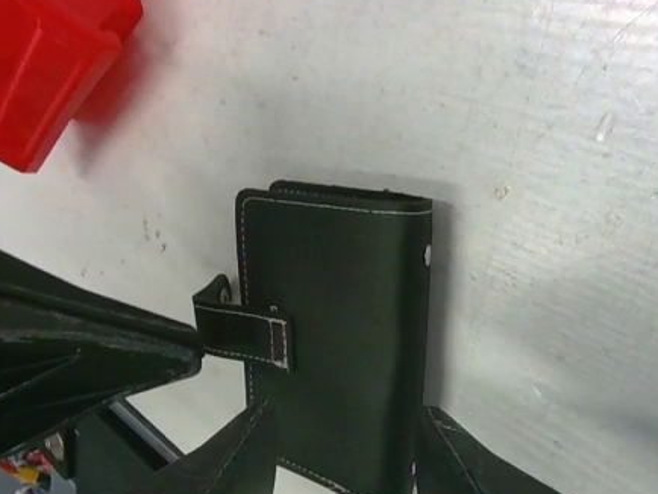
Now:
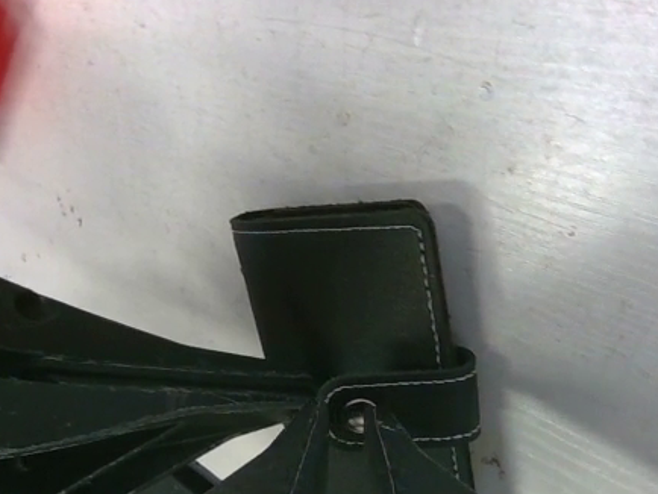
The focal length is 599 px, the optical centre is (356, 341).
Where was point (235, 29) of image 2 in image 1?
[400, 97]
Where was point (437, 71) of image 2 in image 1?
[615, 166]
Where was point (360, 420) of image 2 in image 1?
moved
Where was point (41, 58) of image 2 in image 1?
[167, 90]
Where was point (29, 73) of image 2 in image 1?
[148, 102]
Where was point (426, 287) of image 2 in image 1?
moved
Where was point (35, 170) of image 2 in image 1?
[125, 192]
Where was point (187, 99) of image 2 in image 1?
[326, 150]
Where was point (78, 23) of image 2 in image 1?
[220, 65]
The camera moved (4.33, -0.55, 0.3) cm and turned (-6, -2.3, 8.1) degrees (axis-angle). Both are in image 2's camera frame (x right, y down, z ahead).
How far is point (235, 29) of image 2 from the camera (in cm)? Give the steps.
In image 1: (400, 97)
Lens distortion: small
Corrected for the turn = (400, 97) rotated by (6, 2.3, -8.1) degrees = (386, 14)
Parallax in x = 386 - 235 = 151 px
Pixels from centre = 386 - 356 = 30 px
Depth = (focal length · move right - pixels from centre · move ahead) / parallax = (599 · 4.33 - 30 · 0.3) / 151 = (2593.67 - 9) / 151 = 2584.67 / 151 = 17.1 cm
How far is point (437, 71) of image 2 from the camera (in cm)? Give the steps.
In image 1: (615, 166)
Lens distortion: small
Corrected for the turn = (615, 166) rotated by (6, 2.3, -8.1) degrees = (622, 52)
Parallax in x = 622 - 437 = 185 px
Pixels from centre = 622 - 356 = 266 px
Depth = (focal length · move right - pixels from centre · move ahead) / parallax = (599 · 4.33 - 266 · 0.3) / 185 = (2593.67 - 79.8) / 185 = 2513.87 / 185 = 13.6 cm
